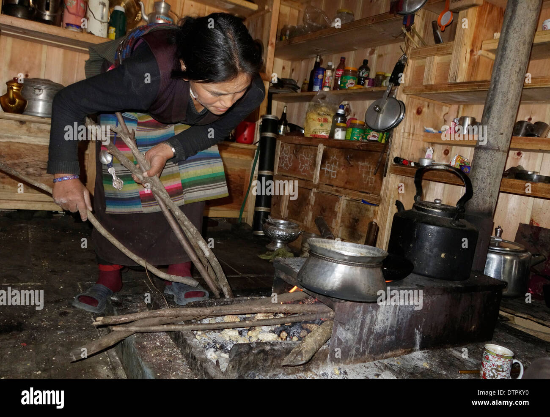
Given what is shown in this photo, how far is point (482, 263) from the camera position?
2.09 meters

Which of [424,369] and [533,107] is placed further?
[533,107]

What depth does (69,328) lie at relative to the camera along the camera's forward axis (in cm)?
168

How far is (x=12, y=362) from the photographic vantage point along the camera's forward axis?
1367 millimetres

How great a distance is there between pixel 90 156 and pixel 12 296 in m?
1.90

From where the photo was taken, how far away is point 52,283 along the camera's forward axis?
2154 millimetres

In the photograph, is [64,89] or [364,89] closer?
[64,89]

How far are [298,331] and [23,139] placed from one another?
2892mm

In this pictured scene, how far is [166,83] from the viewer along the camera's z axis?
1561 mm

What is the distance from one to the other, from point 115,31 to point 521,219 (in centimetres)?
358

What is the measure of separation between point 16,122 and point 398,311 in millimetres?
3217

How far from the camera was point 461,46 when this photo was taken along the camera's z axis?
2.62m

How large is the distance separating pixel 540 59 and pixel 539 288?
1.52 metres

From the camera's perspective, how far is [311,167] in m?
3.78

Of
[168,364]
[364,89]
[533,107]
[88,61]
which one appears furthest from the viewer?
[364,89]

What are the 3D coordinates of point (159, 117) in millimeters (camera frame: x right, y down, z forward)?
(-530, -420, 1808)

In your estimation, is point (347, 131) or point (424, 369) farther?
point (347, 131)

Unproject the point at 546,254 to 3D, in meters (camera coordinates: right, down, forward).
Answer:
(1.77, 0.30, 2.56)

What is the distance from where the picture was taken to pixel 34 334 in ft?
5.21

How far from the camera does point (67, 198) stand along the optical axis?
1549 millimetres

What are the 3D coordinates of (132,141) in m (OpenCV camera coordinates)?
(-0.62, -0.29, 1.72)

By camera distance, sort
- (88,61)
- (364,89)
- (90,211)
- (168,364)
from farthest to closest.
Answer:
(364,89), (88,61), (90,211), (168,364)
